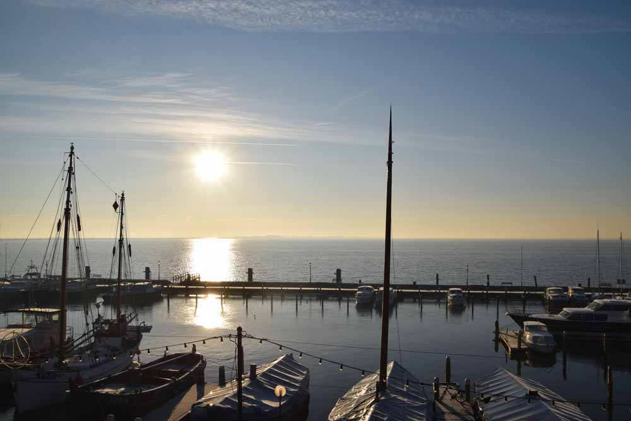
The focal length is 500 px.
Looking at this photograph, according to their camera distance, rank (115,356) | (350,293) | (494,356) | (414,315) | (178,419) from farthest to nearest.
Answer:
(350,293), (414,315), (494,356), (115,356), (178,419)

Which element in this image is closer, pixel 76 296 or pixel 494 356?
pixel 494 356

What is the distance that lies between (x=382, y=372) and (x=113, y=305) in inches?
2206

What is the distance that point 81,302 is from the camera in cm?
7538

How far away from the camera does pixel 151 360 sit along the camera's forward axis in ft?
132

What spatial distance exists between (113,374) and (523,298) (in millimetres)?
54018

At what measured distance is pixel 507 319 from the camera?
2304 inches

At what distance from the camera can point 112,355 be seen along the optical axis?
34.8 meters

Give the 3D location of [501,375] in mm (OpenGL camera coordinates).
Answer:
(10202, -9076, -27297)

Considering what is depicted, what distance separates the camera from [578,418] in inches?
821

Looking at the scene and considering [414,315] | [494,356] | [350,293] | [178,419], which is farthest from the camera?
[350,293]

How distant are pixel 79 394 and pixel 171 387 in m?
4.97

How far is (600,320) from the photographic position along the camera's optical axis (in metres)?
46.7

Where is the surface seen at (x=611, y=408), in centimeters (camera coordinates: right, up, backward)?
(1725, -1154, -2895)

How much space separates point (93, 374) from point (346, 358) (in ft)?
62.8

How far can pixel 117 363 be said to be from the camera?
34188 millimetres

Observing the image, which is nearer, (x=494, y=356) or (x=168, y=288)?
(x=494, y=356)

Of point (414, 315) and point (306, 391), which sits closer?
point (306, 391)

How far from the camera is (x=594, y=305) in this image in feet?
161

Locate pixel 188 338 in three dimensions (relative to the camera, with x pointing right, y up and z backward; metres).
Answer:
(-12.51, -12.60, -48.91)

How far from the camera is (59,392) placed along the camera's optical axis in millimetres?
28500

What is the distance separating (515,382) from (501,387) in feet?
2.57

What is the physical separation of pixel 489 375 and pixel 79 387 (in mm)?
23407
